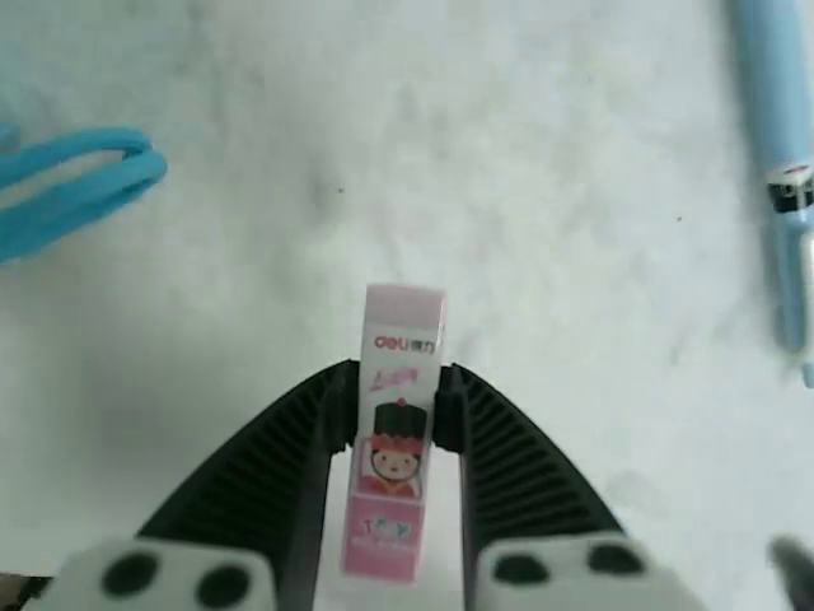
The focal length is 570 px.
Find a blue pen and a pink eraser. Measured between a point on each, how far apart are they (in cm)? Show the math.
Blue pen: at (777, 127), depth: about 15.6 cm
Pink eraser: at (403, 335), depth: about 13.2 cm
Difference across the image: about 11.5 cm
Depth difference = 15.6 - 13.2 = 2.4 cm
Distance = sqrt(difference across the image^2 + depth difference^2) = sqrt(11.5^2 + 2.4^2) = 11.7 cm
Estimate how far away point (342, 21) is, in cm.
14.4
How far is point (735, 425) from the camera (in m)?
0.20
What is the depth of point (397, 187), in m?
0.16
